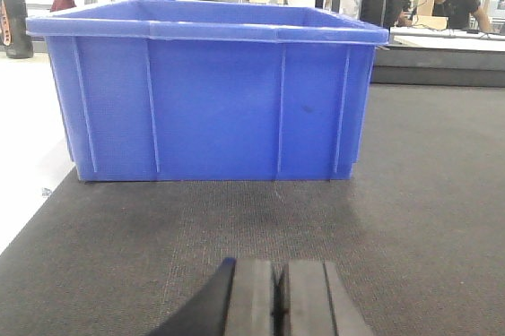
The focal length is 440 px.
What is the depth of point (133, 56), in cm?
42.2
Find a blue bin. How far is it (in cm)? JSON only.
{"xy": [178, 90], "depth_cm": 44.7}
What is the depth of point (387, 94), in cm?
96.0
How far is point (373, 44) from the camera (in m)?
0.450
